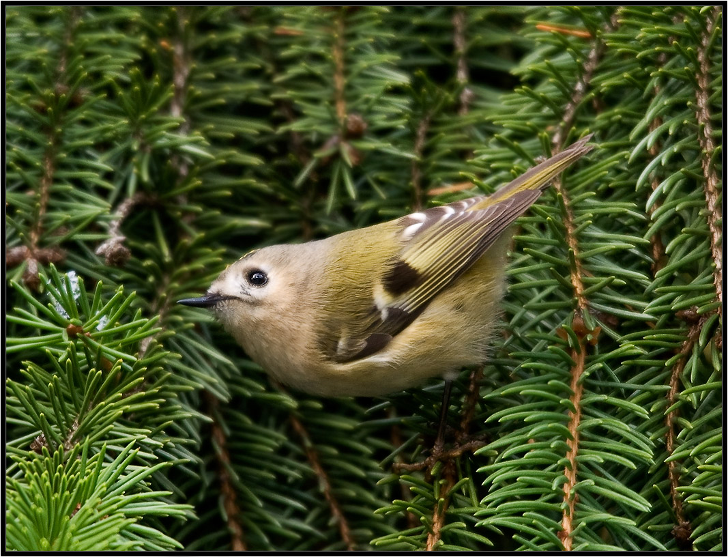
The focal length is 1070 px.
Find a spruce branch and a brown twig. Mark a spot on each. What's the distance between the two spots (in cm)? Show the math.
Spruce branch: pixel (710, 149), depth ~ 19.8 cm
Brown twig: pixel (577, 292), depth ~ 20.0 cm
Difference across the image ~ 3.6 cm
Depth difference = 20.0 - 19.8 = 0.2 cm
Distance = sqrt(difference across the image**2 + depth difference**2) = sqrt(3.6**2 + 0.2**2) = 3.6 cm
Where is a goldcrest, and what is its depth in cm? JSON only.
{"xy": [380, 295], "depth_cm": 24.0}
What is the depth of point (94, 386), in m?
0.18
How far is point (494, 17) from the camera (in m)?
0.26
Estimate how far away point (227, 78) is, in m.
0.25
